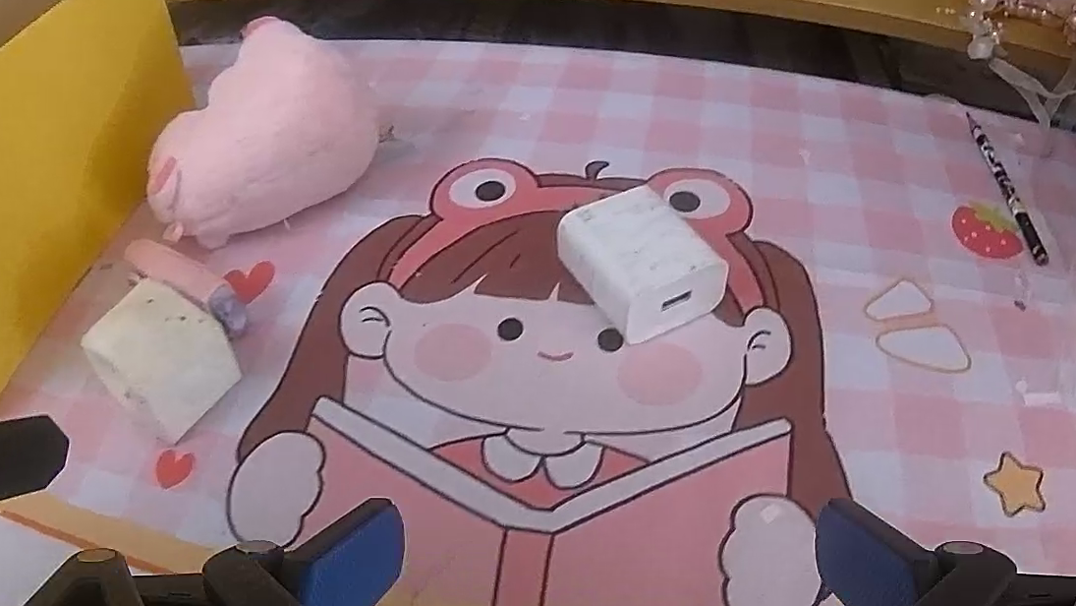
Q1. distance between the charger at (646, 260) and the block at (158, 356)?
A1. around 17.5 centimetres

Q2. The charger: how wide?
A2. around 5.9 centimetres

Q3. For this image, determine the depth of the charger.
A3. around 25.7 centimetres

